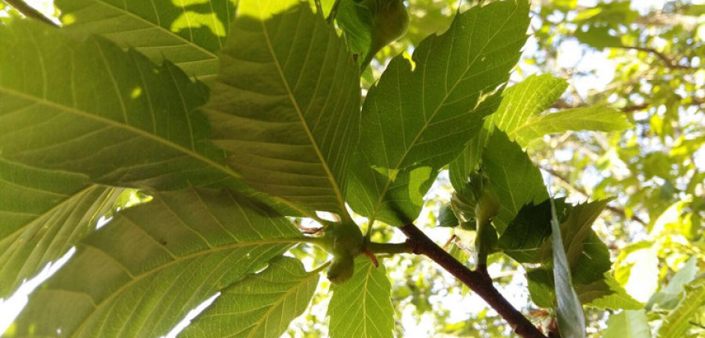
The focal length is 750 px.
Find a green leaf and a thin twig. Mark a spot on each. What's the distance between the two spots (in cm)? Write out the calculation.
Green leaf: pixel (573, 122), depth ≈ 40.2 cm
Thin twig: pixel (659, 56), depth ≈ 110.1 cm
Difference in the image plane ≈ 36.0 cm
Depth difference = 110.1 - 40.2 = 69.9 cm
Total distance = sqrt(difference in the image plane^2 + depth difference^2) = sqrt(36.0^2 + 69.9^2) = 78.6 cm
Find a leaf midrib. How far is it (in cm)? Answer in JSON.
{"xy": [429, 120], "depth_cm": 30.7}
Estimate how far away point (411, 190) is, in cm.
32.0
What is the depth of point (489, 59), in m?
0.30
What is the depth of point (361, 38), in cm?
32.2
